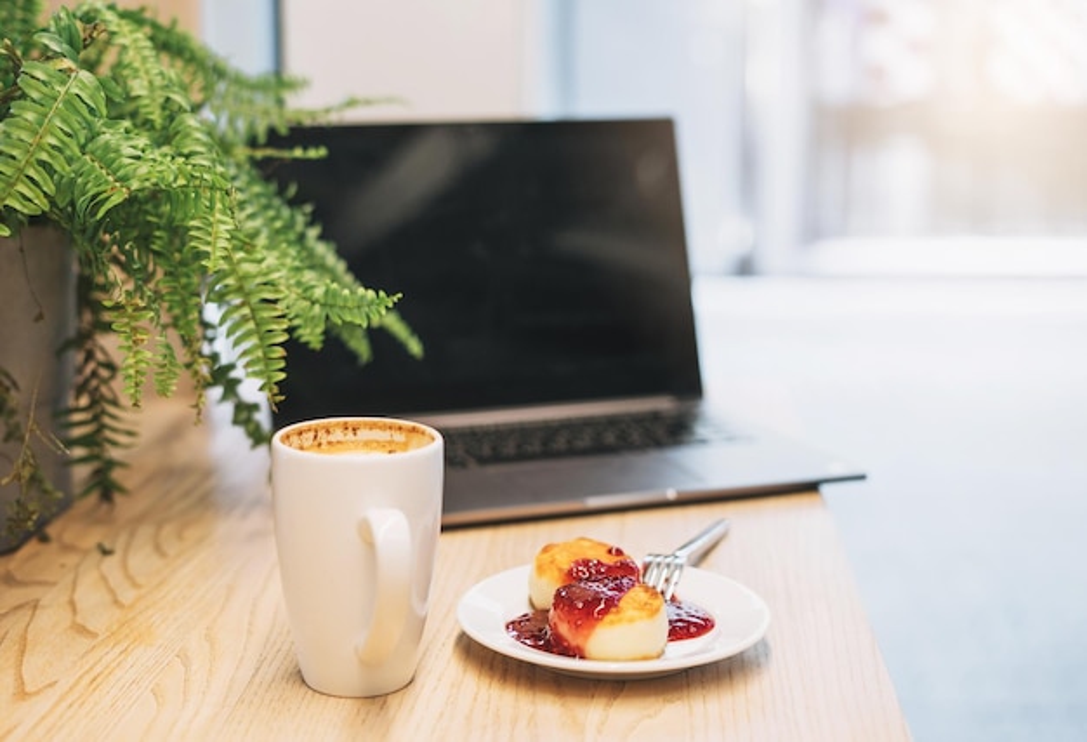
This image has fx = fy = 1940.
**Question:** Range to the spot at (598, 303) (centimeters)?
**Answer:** 140.9 cm or so.

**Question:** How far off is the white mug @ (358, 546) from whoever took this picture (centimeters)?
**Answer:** Around 84.6 cm.

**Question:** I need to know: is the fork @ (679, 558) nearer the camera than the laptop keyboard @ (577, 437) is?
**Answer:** Yes.

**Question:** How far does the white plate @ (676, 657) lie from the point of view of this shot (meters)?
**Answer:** 0.879 m from the camera.

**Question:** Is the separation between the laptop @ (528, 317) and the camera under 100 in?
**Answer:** Yes.

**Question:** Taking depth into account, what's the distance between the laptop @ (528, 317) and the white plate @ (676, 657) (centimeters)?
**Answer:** Roughly 54.7 cm.

